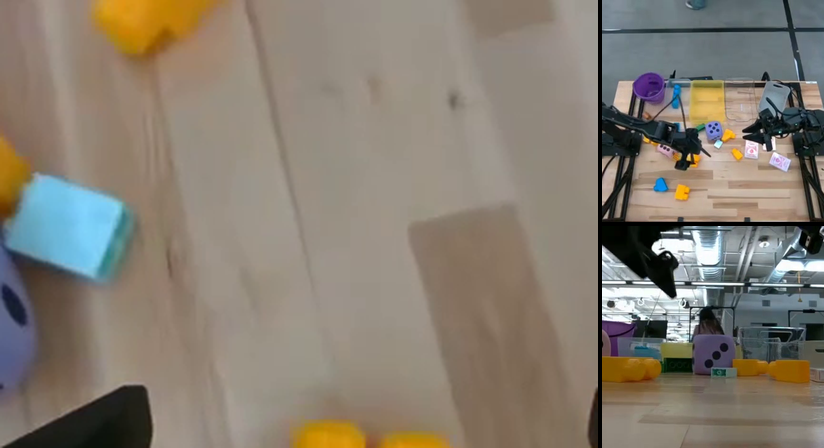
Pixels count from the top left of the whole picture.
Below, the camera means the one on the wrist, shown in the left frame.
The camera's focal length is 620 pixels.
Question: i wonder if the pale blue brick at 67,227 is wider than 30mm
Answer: Yes.

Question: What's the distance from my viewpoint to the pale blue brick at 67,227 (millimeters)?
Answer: 236mm.

